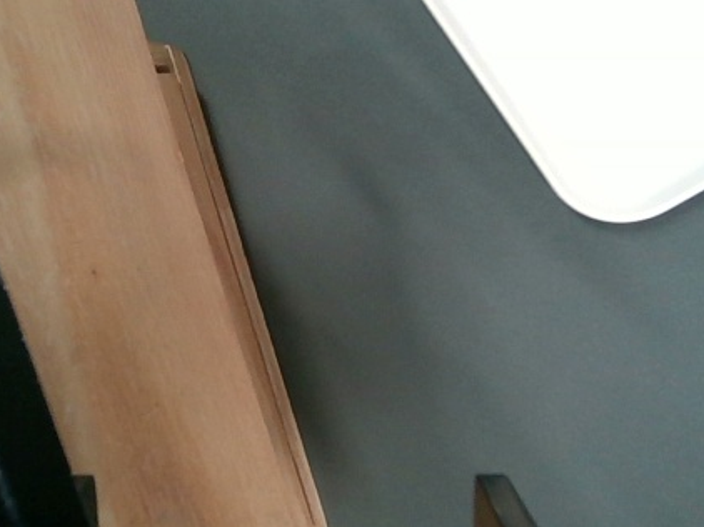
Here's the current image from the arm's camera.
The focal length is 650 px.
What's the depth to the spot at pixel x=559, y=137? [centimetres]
30.9 cm.
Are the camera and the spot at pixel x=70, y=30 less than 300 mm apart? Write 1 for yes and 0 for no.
1
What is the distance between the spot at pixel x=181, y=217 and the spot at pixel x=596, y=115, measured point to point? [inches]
It's about 7.8 in.
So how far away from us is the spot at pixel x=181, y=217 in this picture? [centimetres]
Estimated at 20.7 cm.
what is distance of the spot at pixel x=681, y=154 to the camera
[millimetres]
It's roughly 290 mm from the lens.
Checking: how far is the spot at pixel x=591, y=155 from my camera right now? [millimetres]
306 mm.
